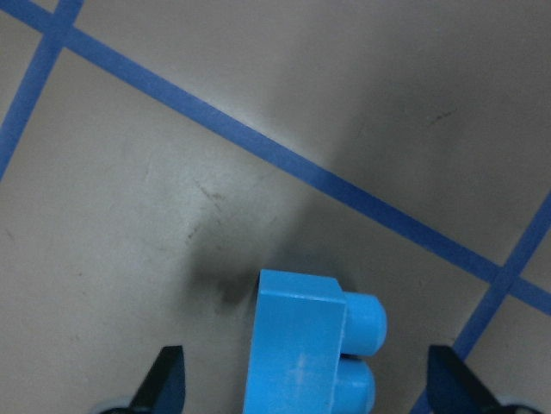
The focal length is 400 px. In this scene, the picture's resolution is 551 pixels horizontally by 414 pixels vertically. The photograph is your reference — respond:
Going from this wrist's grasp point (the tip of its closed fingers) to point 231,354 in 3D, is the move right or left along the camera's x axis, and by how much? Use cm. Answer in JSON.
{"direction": "left", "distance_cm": 3.6}

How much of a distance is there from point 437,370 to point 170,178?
0.135 meters

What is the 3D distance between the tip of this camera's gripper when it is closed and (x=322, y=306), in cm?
1.9

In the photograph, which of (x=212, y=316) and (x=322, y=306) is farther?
(x=212, y=316)

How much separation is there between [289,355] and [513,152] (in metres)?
0.139

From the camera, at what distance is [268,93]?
0.182 metres

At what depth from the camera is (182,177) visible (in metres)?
0.187

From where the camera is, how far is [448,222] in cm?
19.2

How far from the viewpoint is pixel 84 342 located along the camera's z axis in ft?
0.648

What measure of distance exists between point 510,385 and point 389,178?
0.414ft

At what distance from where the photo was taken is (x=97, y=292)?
19.4cm

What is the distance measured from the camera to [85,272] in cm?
19.2

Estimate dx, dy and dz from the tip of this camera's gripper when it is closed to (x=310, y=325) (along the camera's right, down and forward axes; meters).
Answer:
(0.001, -0.009, 0.007)

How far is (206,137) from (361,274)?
0.099m

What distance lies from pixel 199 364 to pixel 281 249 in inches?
2.82

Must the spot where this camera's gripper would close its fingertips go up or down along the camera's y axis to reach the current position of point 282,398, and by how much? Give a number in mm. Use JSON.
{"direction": "down", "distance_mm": 24}

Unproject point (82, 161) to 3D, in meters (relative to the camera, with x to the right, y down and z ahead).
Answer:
(-0.090, -0.022, 0.185)

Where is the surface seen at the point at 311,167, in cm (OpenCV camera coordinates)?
(1.6, -1.9, 18.7)

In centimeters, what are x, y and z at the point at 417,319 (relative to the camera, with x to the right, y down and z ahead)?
(7.0, 5.5, 19.9)

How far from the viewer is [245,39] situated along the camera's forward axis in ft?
0.585

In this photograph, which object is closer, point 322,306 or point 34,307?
point 322,306

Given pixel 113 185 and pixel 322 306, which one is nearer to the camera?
pixel 322 306

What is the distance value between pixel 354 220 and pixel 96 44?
0.142m

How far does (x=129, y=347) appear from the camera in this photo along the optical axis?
198 millimetres

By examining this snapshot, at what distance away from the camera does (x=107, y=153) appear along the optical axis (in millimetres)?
184
